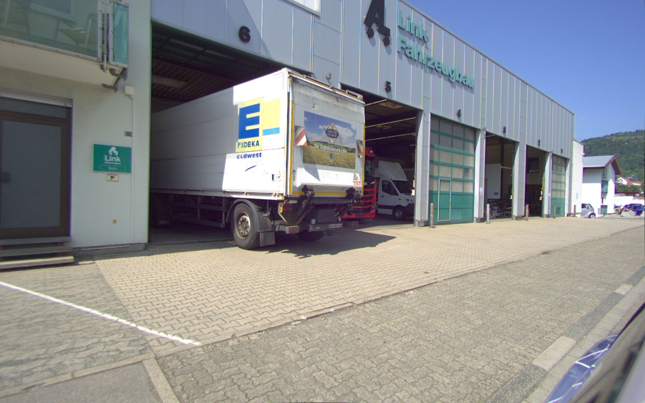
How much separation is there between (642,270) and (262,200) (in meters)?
8.57

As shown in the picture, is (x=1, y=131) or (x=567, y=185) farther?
(x=567, y=185)

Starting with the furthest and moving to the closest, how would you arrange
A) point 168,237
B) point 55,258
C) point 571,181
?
point 571,181, point 168,237, point 55,258

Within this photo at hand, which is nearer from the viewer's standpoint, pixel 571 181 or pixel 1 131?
pixel 1 131

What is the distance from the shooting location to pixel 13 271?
5.14m

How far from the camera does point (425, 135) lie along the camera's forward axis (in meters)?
13.9

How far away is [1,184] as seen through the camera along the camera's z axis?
5.67 m

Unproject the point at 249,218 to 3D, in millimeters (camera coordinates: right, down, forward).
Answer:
(-1532, 448, 7453)

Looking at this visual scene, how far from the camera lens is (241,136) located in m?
7.44

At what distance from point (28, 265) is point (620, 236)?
19.6 meters

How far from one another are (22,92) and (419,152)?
12.4 meters

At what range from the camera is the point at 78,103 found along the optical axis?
6.22 meters

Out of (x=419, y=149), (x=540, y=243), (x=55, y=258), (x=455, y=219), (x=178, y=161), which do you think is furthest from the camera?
(x=455, y=219)

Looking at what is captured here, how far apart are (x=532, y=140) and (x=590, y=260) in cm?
1617

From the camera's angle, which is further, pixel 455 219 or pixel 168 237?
pixel 455 219

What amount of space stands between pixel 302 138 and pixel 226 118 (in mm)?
2388

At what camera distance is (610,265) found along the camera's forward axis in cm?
778

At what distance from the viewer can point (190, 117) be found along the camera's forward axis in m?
9.11

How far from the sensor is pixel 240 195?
24.7 ft

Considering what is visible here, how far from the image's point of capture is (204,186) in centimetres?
856

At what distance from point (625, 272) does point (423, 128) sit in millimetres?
8245

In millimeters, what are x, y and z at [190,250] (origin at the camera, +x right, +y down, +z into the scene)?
(-2715, 1087, 7092)

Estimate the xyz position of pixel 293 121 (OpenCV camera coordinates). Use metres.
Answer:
(-0.47, -1.43, 6.46)
